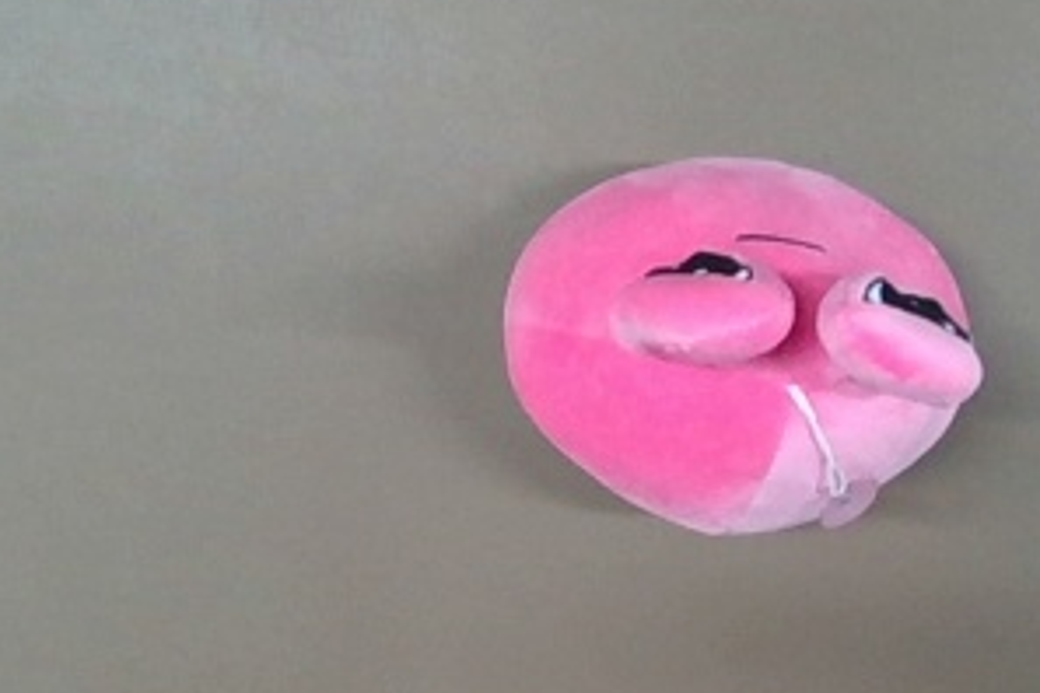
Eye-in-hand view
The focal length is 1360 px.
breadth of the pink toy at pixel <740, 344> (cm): 16.1
